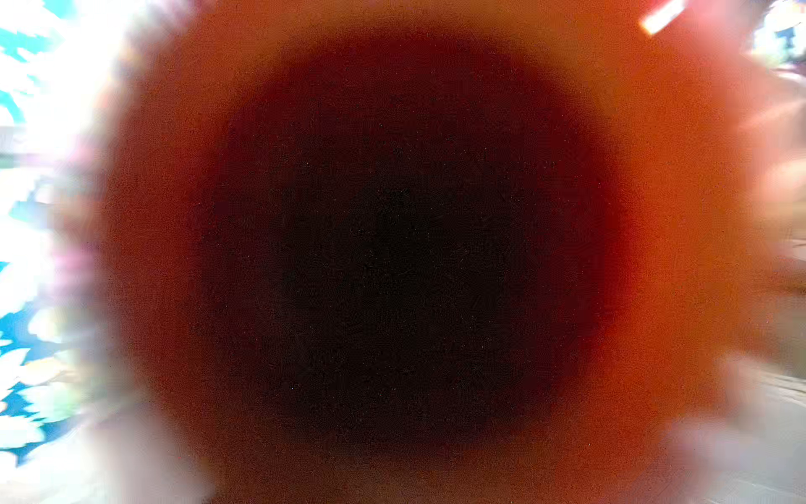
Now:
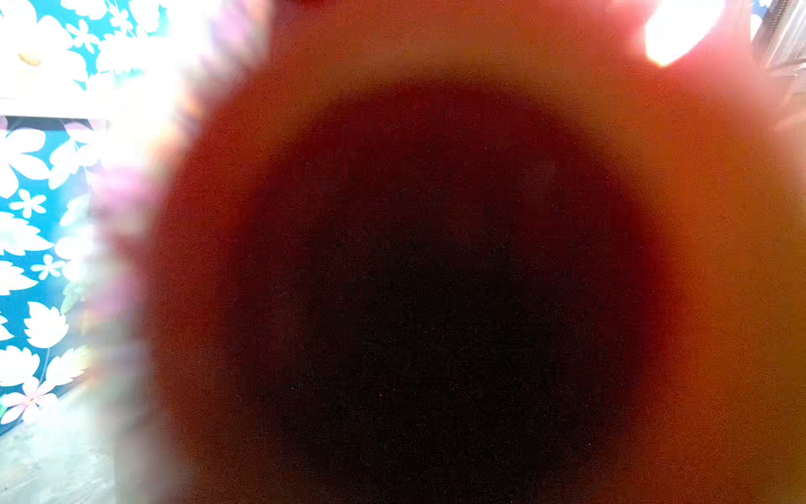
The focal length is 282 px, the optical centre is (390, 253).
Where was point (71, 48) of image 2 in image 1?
hidden
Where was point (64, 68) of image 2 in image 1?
hidden
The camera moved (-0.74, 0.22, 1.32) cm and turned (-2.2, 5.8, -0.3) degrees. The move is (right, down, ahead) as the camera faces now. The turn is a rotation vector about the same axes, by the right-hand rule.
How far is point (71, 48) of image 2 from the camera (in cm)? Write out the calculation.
In image 1: hidden, so can't triangulate
Estimated depth ≈ 39.3 cm
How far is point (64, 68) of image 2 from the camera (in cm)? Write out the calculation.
In image 1: hidden, so can't triangulate
Estimated depth ≈ 39.1 cm
